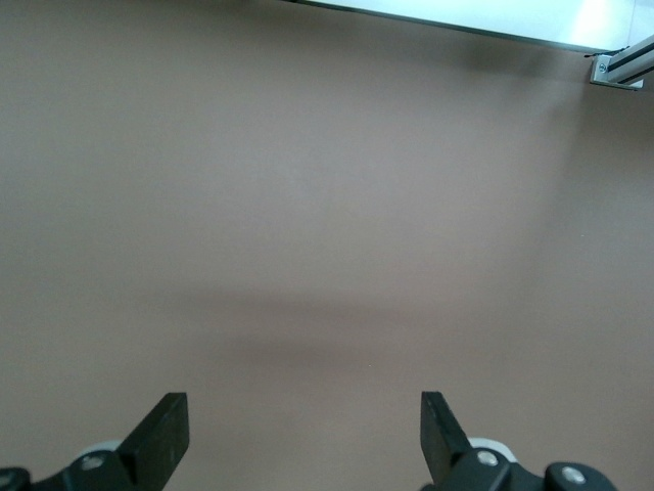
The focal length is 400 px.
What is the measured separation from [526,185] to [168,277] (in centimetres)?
57.5

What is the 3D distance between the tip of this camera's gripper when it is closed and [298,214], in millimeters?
456

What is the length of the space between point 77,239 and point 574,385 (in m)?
0.819

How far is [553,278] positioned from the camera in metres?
0.636

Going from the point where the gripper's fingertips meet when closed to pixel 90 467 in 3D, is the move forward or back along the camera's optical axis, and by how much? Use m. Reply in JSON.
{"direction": "back", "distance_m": 0.063}

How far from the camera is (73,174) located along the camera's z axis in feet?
1.903

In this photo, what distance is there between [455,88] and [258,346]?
19.71 inches

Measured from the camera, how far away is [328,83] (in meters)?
0.595

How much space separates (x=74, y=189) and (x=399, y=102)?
503 millimetres

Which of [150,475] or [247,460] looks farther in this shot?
[247,460]

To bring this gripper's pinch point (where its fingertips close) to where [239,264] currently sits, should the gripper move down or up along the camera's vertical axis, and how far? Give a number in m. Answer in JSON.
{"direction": "up", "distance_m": 0.040}

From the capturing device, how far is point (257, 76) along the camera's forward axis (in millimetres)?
588

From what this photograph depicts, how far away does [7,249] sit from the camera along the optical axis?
1.906 ft

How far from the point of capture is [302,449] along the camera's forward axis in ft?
2.055

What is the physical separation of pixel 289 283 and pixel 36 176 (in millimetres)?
405

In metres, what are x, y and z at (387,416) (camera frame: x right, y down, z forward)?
(0.092, 0.267, 0.632)

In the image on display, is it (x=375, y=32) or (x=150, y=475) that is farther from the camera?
(x=375, y=32)

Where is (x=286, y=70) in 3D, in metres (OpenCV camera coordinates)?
(-0.065, -0.269, 0.590)

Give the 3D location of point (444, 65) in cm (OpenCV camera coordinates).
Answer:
(17.5, -28.2, 60.4)

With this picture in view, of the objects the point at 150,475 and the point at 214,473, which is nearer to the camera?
the point at 150,475

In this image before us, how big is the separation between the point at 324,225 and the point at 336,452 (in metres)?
0.362

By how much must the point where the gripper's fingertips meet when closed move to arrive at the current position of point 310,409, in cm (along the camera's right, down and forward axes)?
(-2.1, 19.0, 45.9)

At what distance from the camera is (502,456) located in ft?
0.358

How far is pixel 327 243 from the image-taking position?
609 mm

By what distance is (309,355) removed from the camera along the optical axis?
2.026 ft
